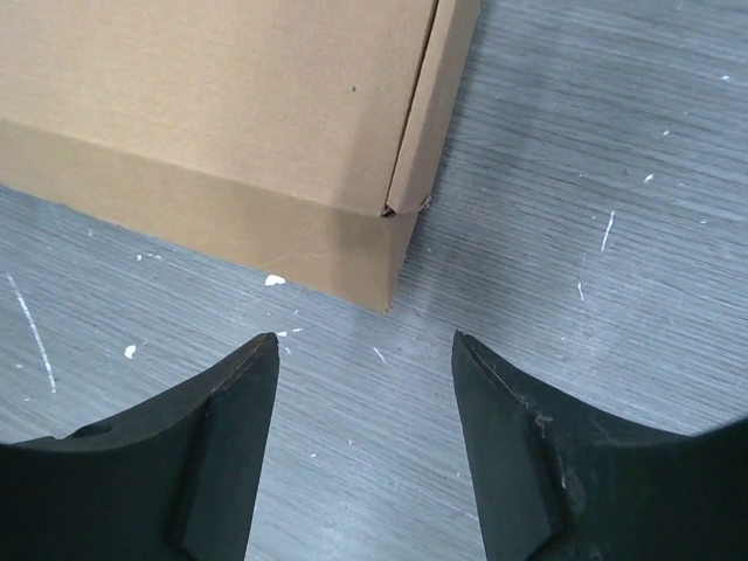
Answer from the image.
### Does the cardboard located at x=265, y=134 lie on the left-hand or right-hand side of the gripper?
left

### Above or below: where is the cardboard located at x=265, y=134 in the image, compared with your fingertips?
above

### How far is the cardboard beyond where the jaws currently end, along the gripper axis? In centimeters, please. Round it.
4 cm

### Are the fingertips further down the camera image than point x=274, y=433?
no

